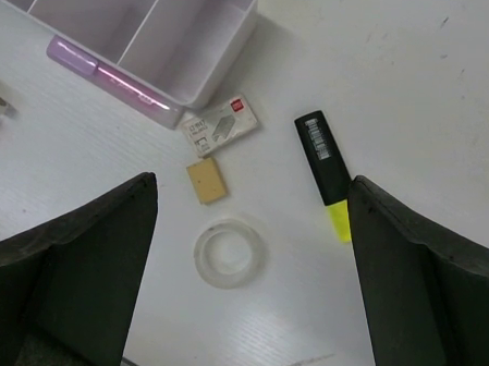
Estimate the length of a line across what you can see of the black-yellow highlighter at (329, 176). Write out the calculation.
Real size ≈ 2.7 cm
Opposite edges: (315, 182), (347, 170)
Size in pixels = sqrt((347 - 315)^2 + (182 - 170)^2) = 34 px
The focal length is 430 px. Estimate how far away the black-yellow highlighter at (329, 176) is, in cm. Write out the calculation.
Distance from the camera = focal length * real size / size in pixels = 430 * 2.7 / 34 = 34.1 cm
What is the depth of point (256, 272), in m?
0.346
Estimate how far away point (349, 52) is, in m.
0.352
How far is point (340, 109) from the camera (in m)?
0.351
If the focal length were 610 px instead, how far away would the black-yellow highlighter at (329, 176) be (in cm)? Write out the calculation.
Distance from the camera = focal length * real size / size in pixels = 610 * 2.7 / 34 = 48.4 cm
